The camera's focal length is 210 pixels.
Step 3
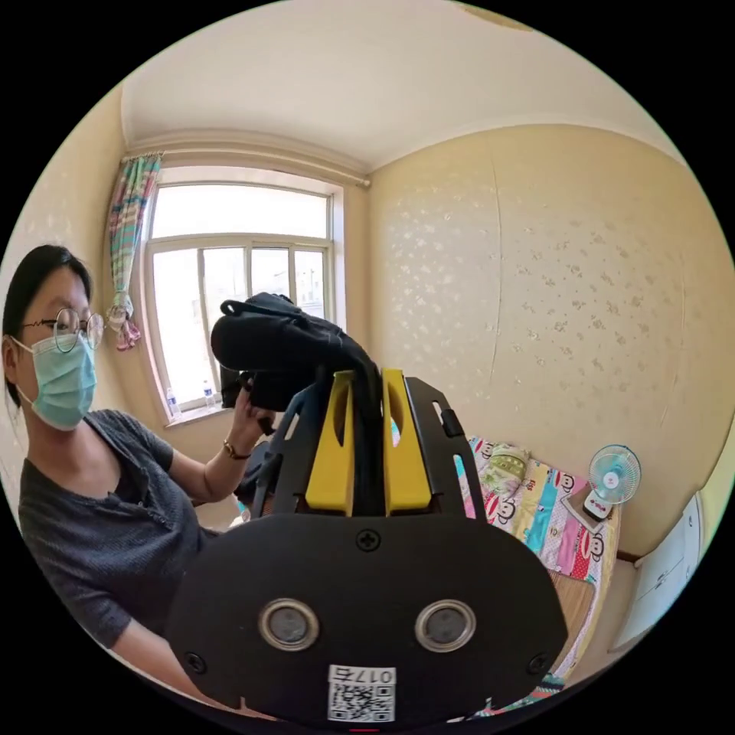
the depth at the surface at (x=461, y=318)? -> I'd say 170 cm.
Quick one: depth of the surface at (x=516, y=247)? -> Roughly 118 cm from the viewpoint.
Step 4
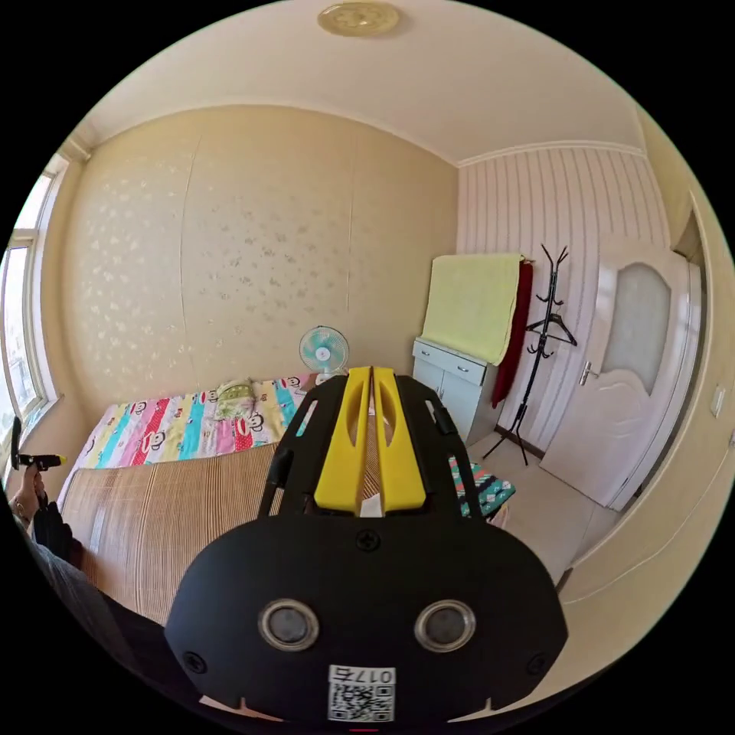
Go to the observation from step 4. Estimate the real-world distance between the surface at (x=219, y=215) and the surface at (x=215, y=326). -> About 94 cm apart.
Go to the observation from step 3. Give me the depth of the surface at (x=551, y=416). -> Looks like 121 cm.
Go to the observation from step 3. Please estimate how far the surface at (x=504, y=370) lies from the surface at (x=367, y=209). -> Straight line: 239 cm.
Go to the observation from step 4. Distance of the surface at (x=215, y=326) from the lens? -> The depth is 153 cm.
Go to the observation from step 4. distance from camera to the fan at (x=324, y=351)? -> I'd say 168 cm.
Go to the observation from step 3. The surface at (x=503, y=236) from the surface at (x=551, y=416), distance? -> approx 141 cm
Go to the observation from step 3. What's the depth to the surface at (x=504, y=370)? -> I'd say 149 cm.
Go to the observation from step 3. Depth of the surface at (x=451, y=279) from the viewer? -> About 168 cm from the camera.
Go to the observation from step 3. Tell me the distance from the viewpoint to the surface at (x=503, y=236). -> Somewhere near 122 cm.
